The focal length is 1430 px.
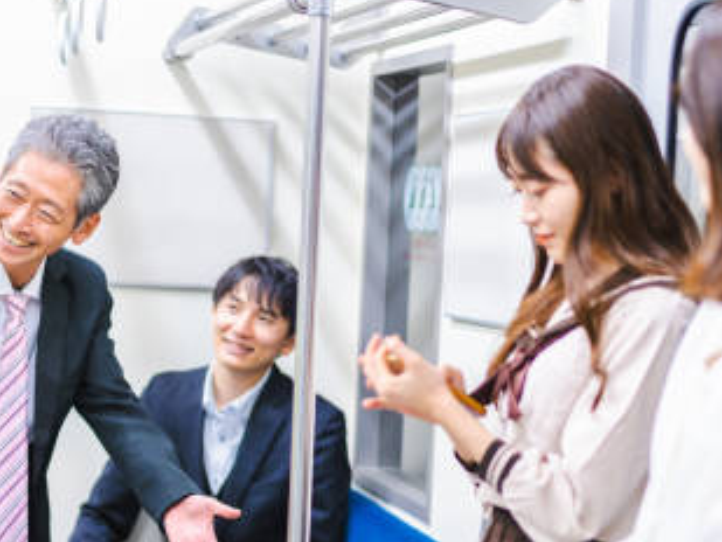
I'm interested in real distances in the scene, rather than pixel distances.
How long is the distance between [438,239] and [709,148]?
6.36ft

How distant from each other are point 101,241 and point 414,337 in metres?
0.81

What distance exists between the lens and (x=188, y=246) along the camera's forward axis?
3.54 meters

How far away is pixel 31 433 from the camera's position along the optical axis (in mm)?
2878

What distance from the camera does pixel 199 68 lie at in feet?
11.6

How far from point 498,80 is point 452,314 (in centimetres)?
48

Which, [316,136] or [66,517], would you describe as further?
[66,517]

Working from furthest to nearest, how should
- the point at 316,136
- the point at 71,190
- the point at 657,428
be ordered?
the point at 71,190
the point at 316,136
the point at 657,428

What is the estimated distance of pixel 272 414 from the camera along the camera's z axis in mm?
3151

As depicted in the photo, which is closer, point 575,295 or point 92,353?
point 575,295

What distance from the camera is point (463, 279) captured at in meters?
2.87

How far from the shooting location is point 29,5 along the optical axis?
3.41 metres

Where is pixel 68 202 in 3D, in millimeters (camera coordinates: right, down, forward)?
(-557, -132, 2705)

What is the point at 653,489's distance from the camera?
4.01 ft

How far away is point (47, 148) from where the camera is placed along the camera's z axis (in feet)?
8.89

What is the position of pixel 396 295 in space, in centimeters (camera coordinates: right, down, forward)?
(8, 6, 344)

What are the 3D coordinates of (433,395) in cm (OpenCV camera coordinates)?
(8, 14, 161)

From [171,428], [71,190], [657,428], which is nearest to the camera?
[657,428]

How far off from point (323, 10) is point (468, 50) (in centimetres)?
70

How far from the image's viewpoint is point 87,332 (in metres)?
2.94

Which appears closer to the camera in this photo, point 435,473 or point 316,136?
point 316,136

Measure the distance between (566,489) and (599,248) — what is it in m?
0.28

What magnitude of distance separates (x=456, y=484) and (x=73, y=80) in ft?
4.56
